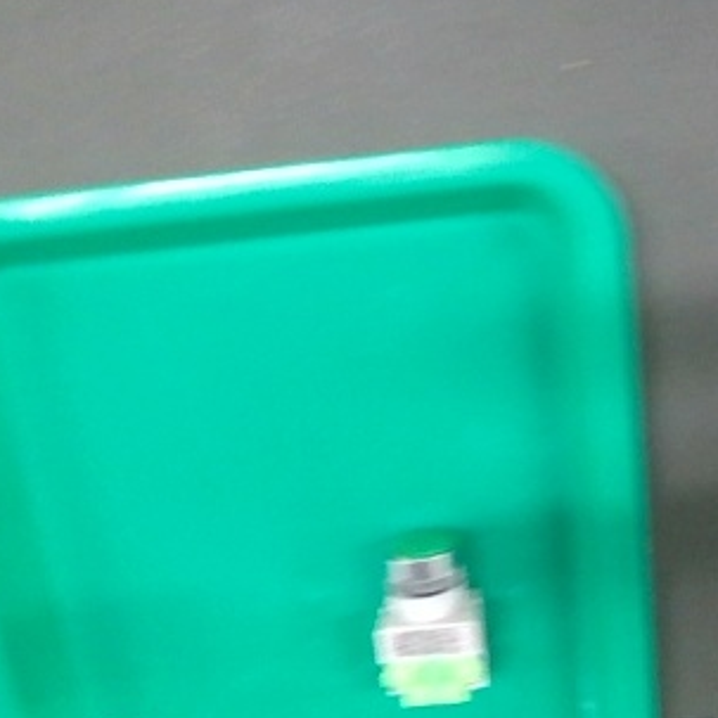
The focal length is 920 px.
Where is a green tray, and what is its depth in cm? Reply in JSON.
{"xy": [178, 451], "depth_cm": 35.7}
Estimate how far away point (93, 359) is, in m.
0.347
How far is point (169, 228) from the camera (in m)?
0.322
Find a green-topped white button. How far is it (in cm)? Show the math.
Location: (427, 636)
Edges: (418, 535), (436, 702)
Apparent size = √((436 − 418)² + (702 − 535)²) = 168 px
Actual size ≈ 6.4 cm
Distance = focal length × actual size ÷ apparent size = 920 × 6.4 ÷ 168 = 35.0 cm
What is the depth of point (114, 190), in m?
0.308
